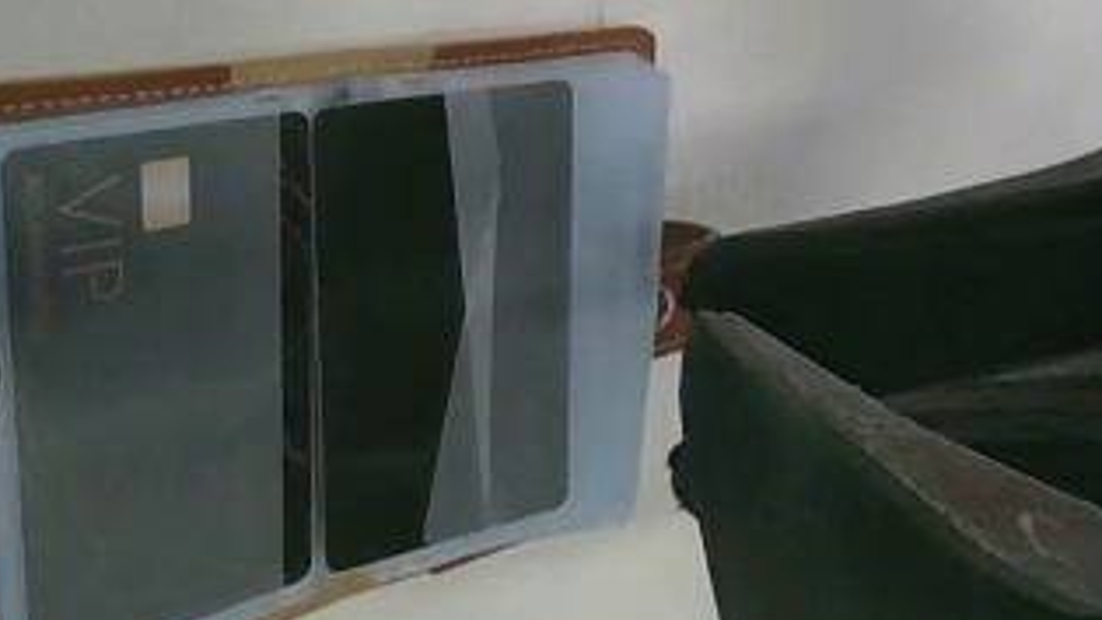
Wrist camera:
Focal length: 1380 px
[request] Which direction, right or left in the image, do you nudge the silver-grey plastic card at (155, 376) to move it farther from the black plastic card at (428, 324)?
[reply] left
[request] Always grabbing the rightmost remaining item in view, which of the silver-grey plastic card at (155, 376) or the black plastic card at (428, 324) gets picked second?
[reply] the silver-grey plastic card
